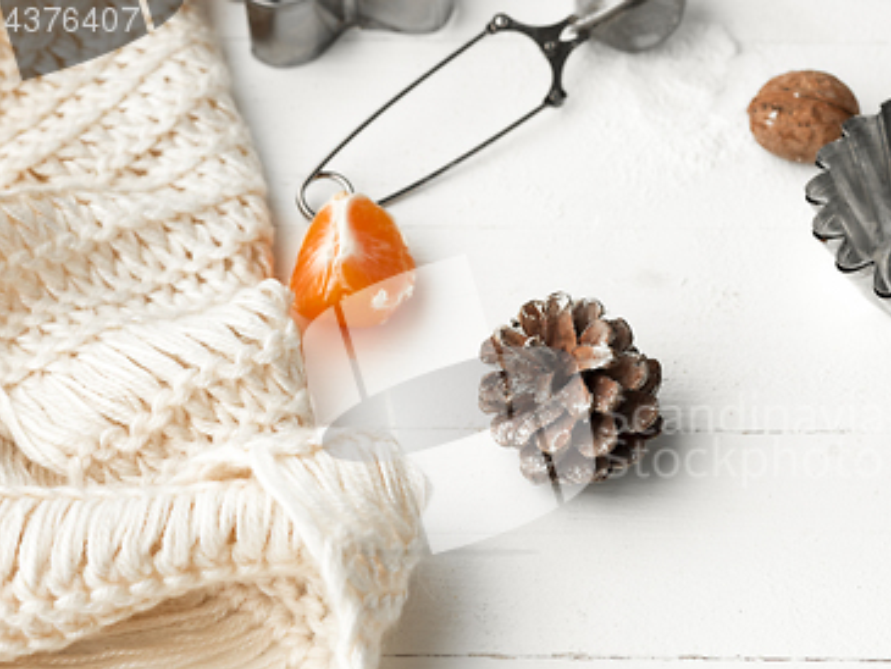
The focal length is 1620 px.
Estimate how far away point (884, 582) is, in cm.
46.7
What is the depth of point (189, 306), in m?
0.491
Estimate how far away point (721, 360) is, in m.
0.504
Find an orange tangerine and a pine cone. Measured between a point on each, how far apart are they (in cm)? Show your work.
Orange tangerine: pixel (352, 262), depth ≈ 48.8 cm
Pine cone: pixel (569, 391), depth ≈ 45.7 cm
Gap across the image ≈ 7.7 cm
Depth gap = 48.8 - 45.7 = 3.1 cm
Total distance = √(gap across the image² + depth gap²) = √(7.7² + 3.1²) = 8.3 cm
